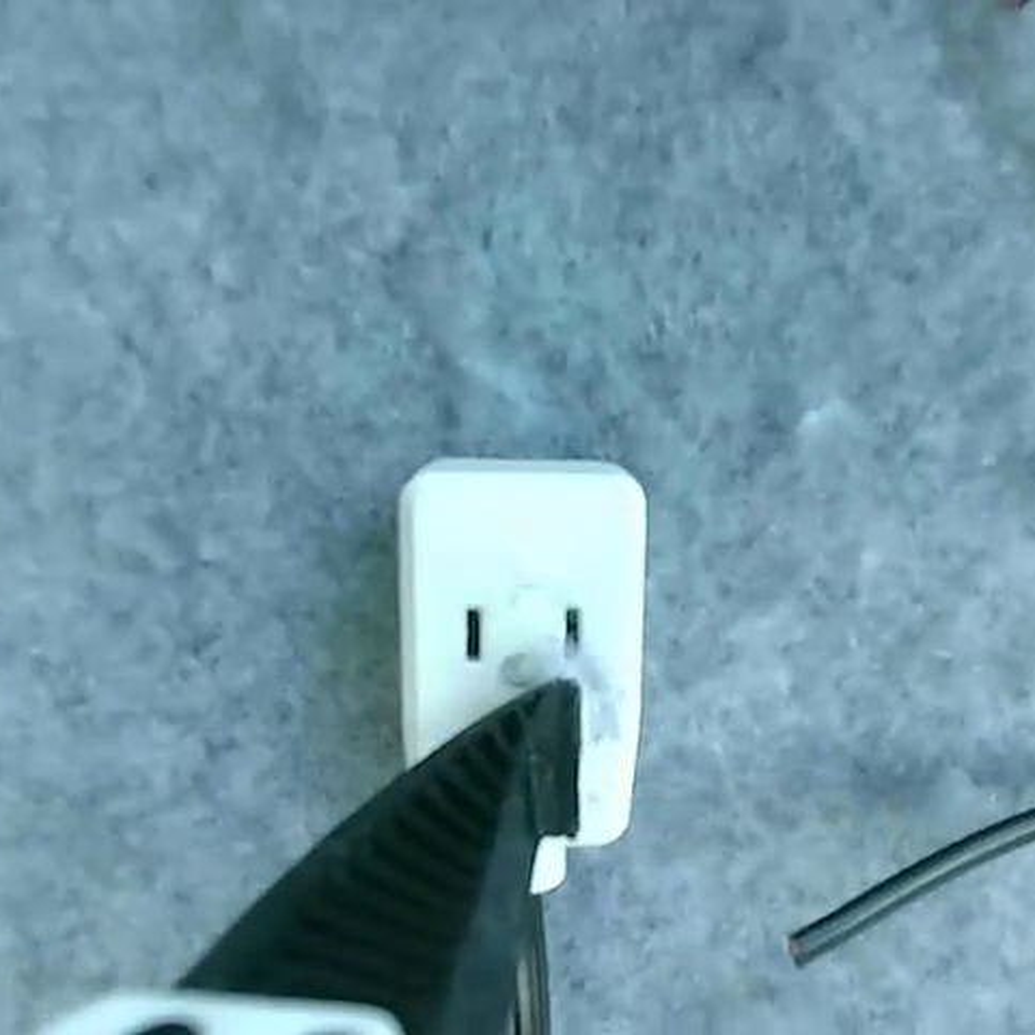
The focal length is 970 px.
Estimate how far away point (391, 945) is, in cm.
8.2
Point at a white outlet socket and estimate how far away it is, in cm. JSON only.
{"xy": [520, 637], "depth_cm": 12.3}
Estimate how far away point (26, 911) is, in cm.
13.6
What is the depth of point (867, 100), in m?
0.130
